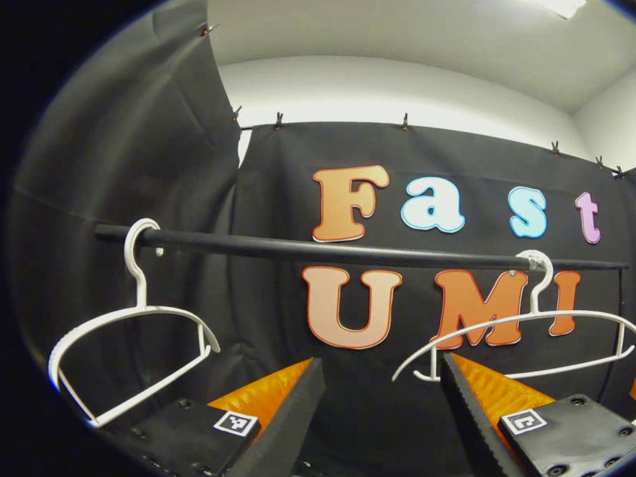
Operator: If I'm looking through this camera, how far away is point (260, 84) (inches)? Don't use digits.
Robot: fifty-seven inches
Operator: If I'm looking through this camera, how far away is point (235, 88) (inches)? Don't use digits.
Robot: fifty-eight inches
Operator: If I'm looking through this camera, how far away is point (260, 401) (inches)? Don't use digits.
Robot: four inches
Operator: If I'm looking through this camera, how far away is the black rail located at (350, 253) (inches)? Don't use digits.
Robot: eight inches
